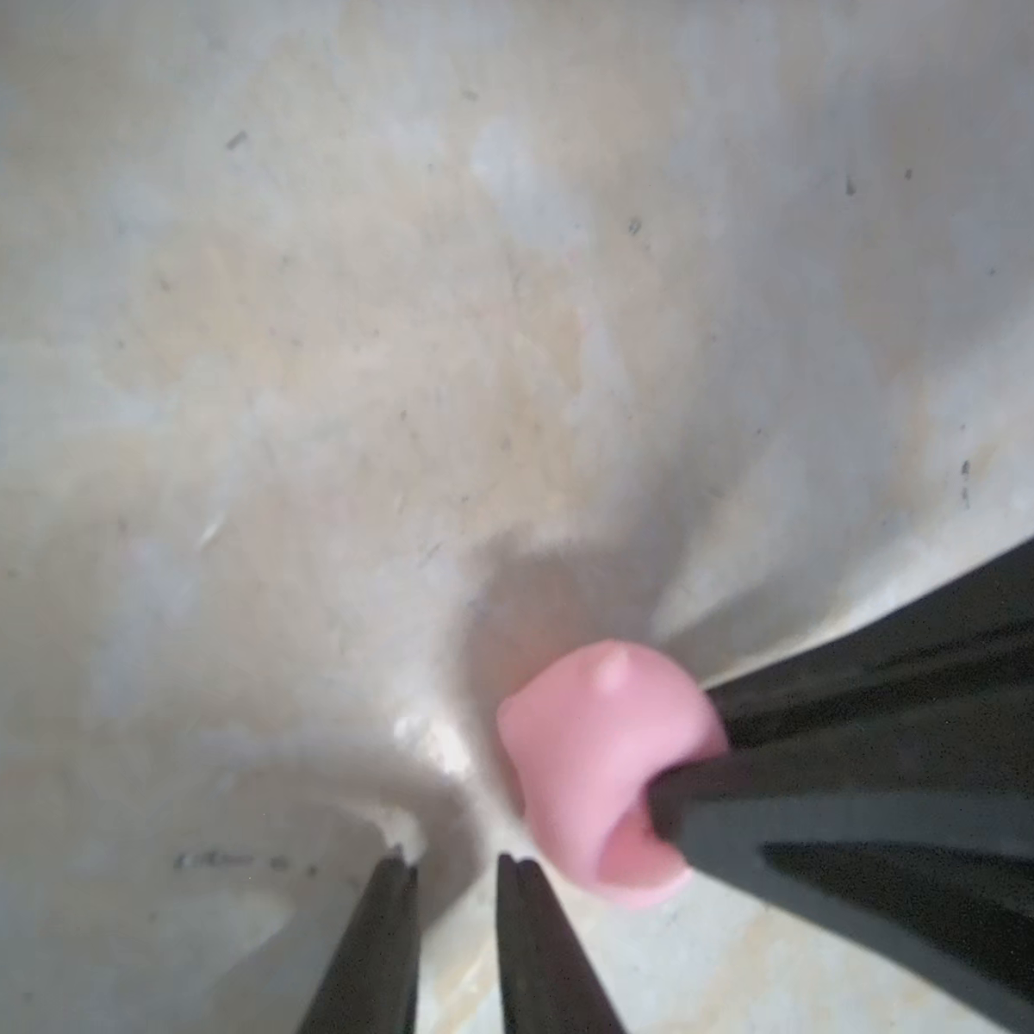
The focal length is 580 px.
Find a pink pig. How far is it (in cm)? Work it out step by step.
Location: (613, 716)
Opposite edges: (525, 803), (726, 742)
Span in the image = sqrt((726 - 525)^2 + (803 - 742)^2) = 210 px
Actual span ≈ 3.0 cm
Distance = focal length * actual span / span in the image = 580 * 3.0 / 210 = 8.3 cm
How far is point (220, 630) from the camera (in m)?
0.080
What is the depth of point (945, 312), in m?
0.137
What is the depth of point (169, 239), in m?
0.074
